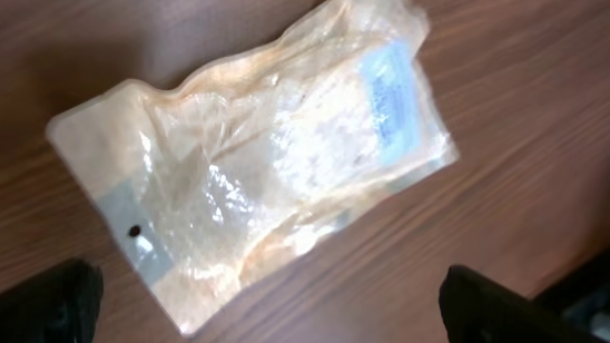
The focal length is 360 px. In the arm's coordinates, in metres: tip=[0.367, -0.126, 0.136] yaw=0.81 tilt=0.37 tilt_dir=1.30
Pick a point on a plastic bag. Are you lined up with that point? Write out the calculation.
Plastic bag: pixel (229, 166)
Where the gripper would land: (194, 149)
Error right in the picture ~ 0.020 m
Error up in the picture ~ -0.011 m
Picture right, in the arm's axes = (cos(yaw), sin(yaw)) = (cos(0.81), sin(0.81)) = (0.689, 0.724)
Picture up, in the arm's axes = (-sin(yaw), cos(yaw)) = (-0.724, 0.689)
Move = error right * picture right + error up * picture up = 0.020 * (0.689, 0.724) + (-0.011) * (-0.724, 0.689) = (0.022, 0.007) m
Goal = tip + move = (0.367, -0.126) + (0.022, 0.007) = (0.389, -0.119) m
Distance to move = sqrt(0.022**2 + 0.007**2) = 0.023 m
Lined up (within 0.02 m)? 0.023 >= 0.02, so no
